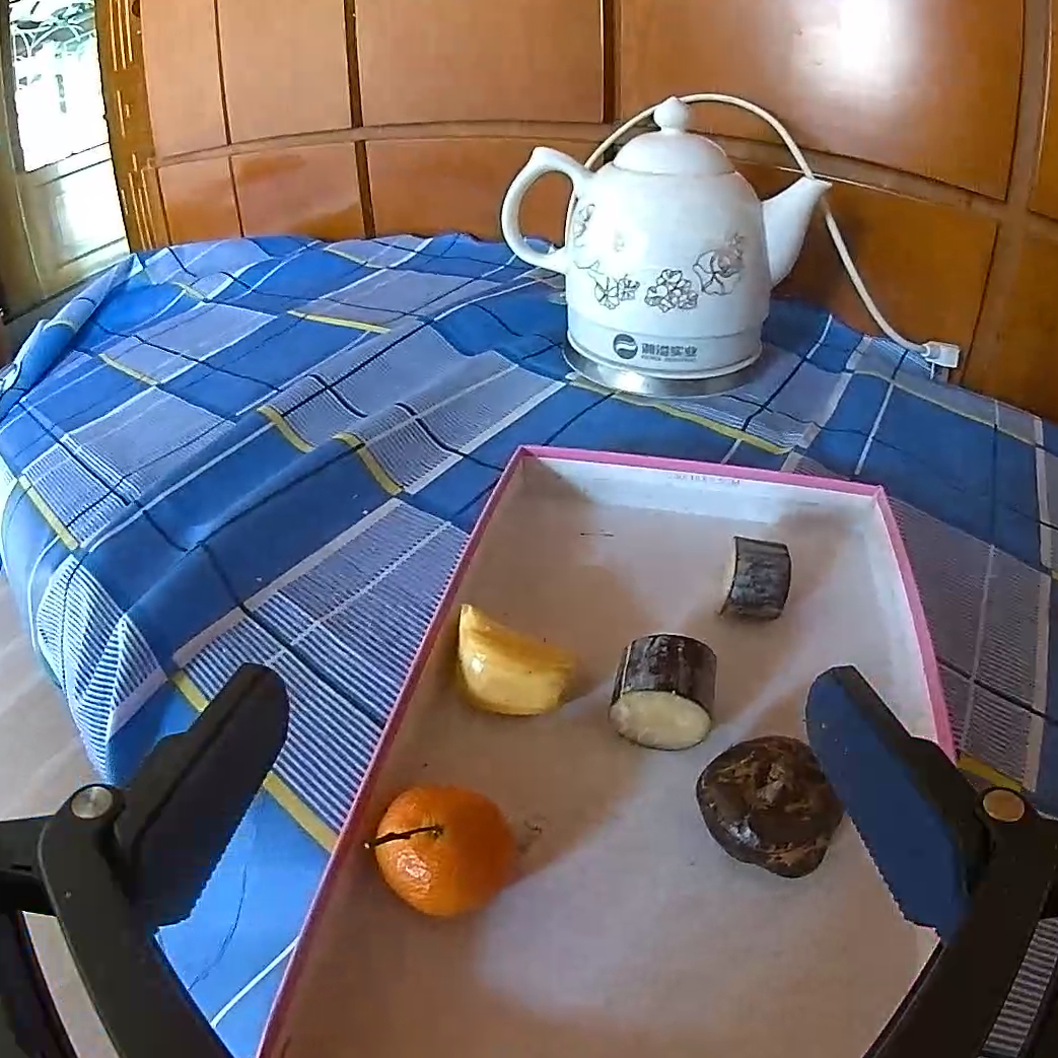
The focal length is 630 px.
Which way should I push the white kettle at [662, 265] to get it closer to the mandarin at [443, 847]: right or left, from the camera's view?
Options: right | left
left

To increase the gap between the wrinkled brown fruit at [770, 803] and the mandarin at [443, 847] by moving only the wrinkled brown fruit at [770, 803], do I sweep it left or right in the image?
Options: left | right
right

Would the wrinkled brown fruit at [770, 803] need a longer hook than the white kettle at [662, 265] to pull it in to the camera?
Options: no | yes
no

